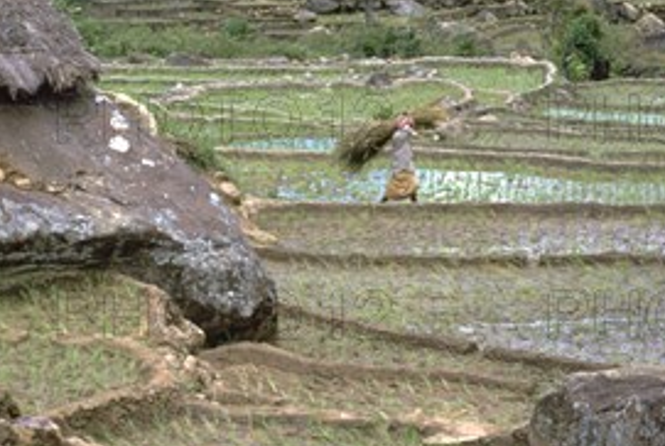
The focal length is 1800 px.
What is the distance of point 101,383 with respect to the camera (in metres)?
10.1

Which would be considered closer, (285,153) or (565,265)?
(565,265)

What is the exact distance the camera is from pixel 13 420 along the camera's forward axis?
9107 millimetres

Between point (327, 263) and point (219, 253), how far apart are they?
2601mm

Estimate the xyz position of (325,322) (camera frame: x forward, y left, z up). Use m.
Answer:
(12.61, 0.05, -0.69)

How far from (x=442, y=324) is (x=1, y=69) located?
3686mm

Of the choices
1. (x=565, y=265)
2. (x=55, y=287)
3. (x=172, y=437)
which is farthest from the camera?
(x=565, y=265)

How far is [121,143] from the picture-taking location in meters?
13.3

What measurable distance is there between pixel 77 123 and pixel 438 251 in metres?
3.40

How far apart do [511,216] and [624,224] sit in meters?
1.03

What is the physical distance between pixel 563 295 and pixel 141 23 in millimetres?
27375

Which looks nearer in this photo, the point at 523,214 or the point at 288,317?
the point at 288,317

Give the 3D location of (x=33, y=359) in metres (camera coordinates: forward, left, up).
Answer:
(10.54, 1.76, -0.80)

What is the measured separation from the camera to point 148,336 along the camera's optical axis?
1101 cm

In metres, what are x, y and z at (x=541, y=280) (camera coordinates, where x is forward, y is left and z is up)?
(14.19, -1.64, -0.45)

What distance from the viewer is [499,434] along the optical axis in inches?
365

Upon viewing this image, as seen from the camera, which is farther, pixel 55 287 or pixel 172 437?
pixel 55 287

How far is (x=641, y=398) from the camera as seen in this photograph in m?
8.25

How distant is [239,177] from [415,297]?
17.3 feet

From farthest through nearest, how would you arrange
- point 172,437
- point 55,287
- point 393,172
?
point 393,172 > point 55,287 > point 172,437

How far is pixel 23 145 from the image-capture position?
12904 mm

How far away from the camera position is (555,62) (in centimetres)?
3260

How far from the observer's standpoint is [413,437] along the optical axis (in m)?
9.44
